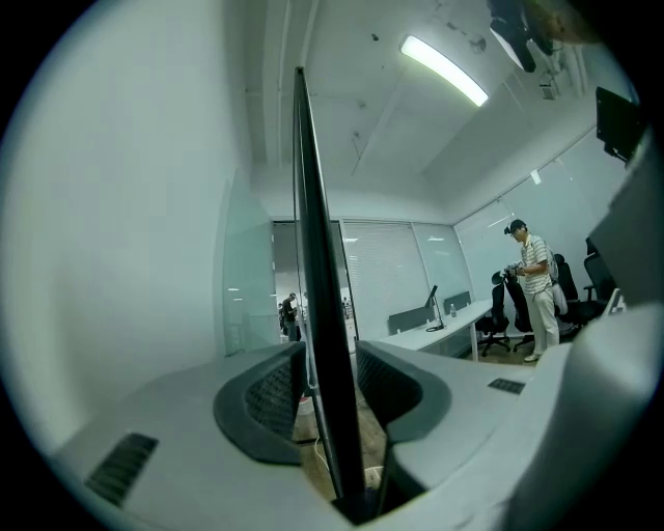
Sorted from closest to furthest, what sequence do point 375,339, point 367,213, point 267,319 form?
point 267,319
point 375,339
point 367,213

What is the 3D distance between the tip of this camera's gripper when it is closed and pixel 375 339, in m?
1.723

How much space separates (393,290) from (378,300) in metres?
0.244

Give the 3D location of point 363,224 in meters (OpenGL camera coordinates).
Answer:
(0.405, 0.524, -1.937)

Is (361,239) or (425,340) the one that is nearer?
(425,340)

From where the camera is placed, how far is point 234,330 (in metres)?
0.701

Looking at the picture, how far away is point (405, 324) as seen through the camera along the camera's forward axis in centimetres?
166.8

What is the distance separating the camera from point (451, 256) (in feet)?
7.100

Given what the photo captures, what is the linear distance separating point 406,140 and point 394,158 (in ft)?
1.171

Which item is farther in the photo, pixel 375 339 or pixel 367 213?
pixel 367 213

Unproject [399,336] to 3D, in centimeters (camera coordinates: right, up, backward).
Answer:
(71.9, -75.3, -149.7)

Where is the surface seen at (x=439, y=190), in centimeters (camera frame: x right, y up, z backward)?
(201.5, 141.4, -243.6)

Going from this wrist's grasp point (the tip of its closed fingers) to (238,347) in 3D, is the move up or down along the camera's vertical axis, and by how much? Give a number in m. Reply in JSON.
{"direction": "down", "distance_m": 0.373}

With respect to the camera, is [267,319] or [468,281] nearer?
[267,319]

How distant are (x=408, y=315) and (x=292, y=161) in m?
2.508

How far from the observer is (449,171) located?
2134 millimetres

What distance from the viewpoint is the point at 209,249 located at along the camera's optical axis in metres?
0.727

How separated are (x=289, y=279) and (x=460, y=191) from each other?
10.005 feet

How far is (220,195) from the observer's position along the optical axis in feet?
2.819

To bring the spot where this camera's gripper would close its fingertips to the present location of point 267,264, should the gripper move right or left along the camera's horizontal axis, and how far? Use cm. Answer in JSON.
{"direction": "left", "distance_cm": 61.0}

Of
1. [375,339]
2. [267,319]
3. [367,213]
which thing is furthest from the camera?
[367,213]

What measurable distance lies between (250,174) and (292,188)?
52.6cm

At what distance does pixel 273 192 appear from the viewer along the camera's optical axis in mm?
1720

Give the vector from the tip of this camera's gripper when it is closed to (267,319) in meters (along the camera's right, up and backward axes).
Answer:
(-0.526, -0.384, -1.055)

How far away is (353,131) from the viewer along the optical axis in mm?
1708

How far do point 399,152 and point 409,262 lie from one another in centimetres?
180.1

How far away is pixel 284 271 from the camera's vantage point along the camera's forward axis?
182.2 centimetres
